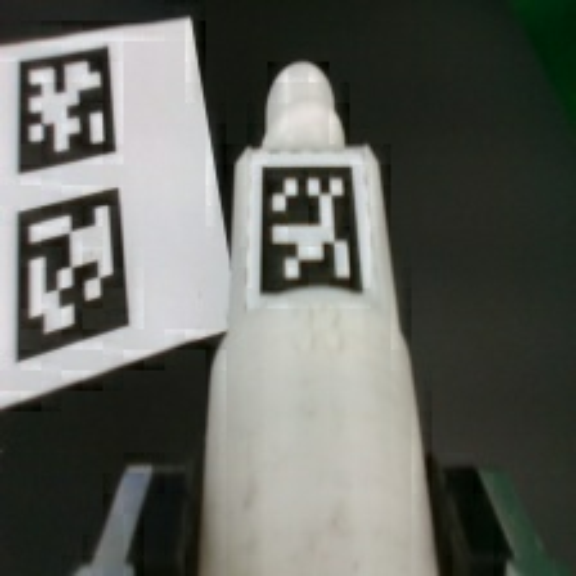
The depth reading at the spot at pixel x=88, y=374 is 7.0 inches.
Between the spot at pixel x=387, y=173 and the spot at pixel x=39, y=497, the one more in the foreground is the spot at pixel x=39, y=497.
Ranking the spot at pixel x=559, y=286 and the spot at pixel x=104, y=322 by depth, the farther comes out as the spot at pixel x=559, y=286.
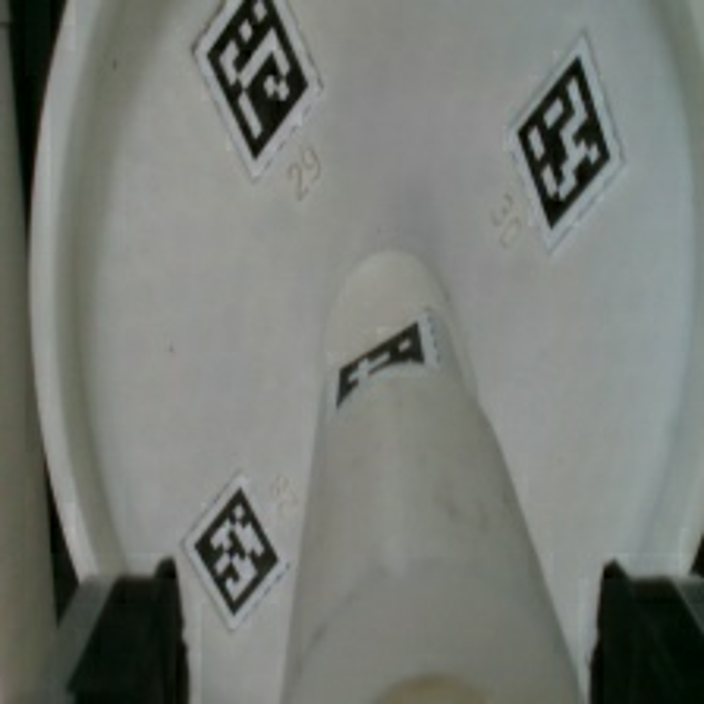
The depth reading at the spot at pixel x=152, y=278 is 6.0 inches.
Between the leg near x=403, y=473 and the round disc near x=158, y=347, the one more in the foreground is the leg.
